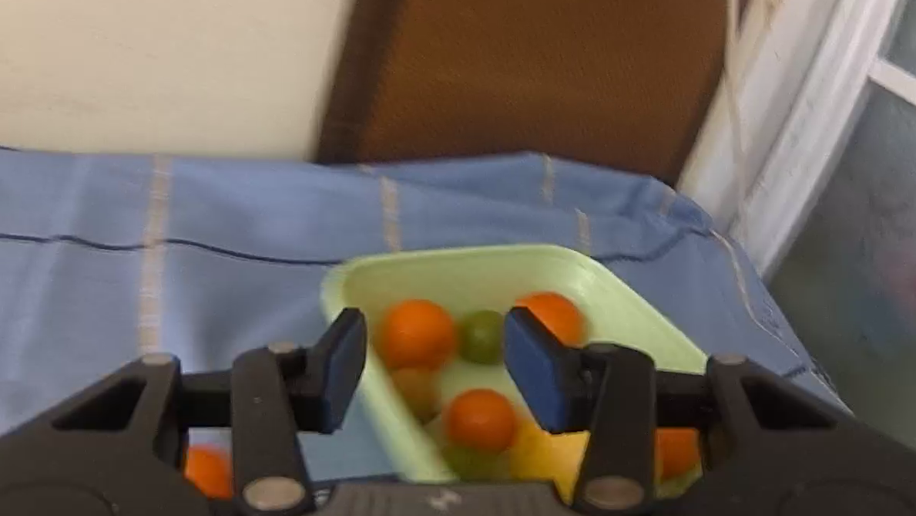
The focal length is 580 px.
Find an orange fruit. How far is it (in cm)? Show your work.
Location: (482, 421)
Edge pixels: (445, 413), (518, 425)
Apparent span = sqrt((518 - 445)^2 + (425 - 413)^2) = 74 px
Real span ≈ 3.2 cm
Distance = focal length * real span / apparent span = 580 * 3.2 / 74 = 25.1 cm
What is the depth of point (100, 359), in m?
0.226
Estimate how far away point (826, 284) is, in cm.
49.8
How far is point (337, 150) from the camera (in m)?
0.431
